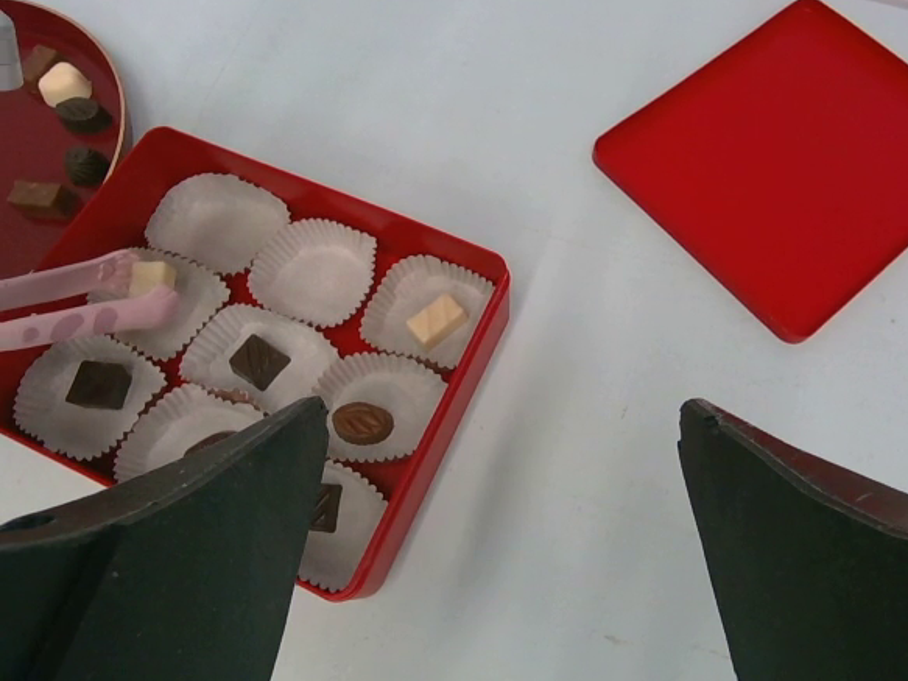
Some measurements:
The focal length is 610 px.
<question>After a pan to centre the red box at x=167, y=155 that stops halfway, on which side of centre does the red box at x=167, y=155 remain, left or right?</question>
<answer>Left</answer>
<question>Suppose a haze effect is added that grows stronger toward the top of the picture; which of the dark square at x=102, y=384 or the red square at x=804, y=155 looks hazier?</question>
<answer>The red square</answer>
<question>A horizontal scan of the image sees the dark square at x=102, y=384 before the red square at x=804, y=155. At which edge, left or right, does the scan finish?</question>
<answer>Right</answer>
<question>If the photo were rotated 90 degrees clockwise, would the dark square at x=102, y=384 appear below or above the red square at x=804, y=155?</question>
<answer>Above</answer>
